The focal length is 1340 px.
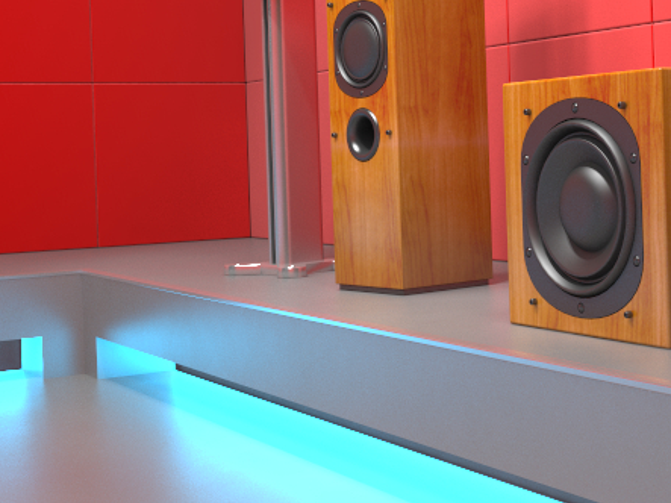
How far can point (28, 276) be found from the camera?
3.26 metres

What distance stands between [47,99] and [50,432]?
1663mm

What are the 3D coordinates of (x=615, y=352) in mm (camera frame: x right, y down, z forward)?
(356, 128, 1694)

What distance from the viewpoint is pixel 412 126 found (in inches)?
96.7

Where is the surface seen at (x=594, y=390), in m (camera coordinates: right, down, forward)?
(0.30, 0.16, 1.55)

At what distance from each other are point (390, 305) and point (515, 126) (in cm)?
49

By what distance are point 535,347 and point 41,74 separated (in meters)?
2.64

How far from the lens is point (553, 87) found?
1.87 metres

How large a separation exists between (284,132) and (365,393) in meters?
1.05

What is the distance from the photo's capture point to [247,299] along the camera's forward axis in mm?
2485

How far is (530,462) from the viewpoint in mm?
1676

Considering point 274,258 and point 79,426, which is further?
point 274,258

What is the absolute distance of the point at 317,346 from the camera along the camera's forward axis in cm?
219

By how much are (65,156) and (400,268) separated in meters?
1.92

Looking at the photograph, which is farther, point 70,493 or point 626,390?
point 70,493

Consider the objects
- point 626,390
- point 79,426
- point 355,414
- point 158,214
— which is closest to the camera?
point 626,390

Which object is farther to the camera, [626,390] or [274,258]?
[274,258]

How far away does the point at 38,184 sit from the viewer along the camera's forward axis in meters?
4.07

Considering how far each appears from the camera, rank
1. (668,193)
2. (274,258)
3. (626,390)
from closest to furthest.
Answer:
(626,390) < (668,193) < (274,258)

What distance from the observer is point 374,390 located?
6.65 ft

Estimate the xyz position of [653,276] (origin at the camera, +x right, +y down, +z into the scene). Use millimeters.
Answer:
(409, 33, 1708)

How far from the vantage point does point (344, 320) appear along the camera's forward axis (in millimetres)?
2114

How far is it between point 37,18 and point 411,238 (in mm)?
1995
